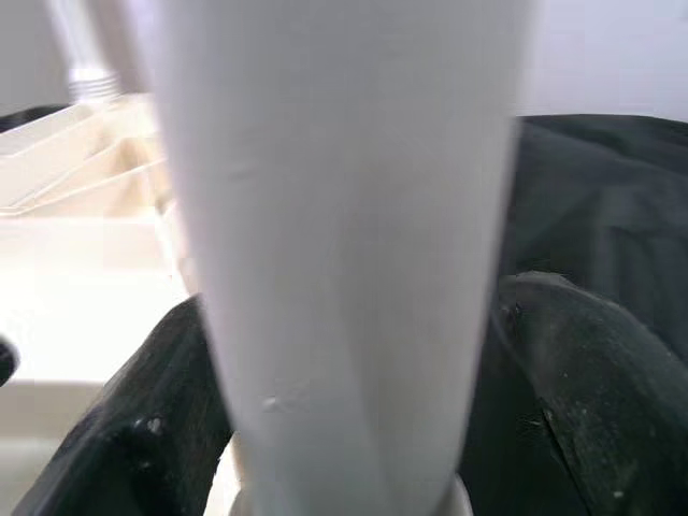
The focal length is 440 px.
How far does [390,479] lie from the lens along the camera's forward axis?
2.62 inches

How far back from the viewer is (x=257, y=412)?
0.206 feet

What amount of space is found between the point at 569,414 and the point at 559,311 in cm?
1.7

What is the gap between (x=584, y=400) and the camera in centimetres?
6.7

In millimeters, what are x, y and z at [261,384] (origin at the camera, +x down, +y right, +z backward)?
(18, -12, -61)

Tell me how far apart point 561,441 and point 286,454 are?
45 mm

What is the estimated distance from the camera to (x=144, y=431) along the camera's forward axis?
57 millimetres

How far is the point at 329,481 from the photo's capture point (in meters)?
0.063

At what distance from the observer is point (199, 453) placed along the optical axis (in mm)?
65

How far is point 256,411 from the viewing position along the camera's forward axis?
0.063 m

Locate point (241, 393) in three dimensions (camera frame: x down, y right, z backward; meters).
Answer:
(0.021, -0.015, -0.065)

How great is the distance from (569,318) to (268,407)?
50 millimetres

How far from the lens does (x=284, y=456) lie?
0.207 feet

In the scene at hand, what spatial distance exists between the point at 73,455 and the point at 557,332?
7.4cm

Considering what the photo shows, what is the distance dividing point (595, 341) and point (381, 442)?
36 mm

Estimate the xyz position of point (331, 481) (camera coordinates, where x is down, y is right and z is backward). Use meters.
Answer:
(0.033, -0.002, -0.063)

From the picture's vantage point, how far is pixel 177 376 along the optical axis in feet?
0.203
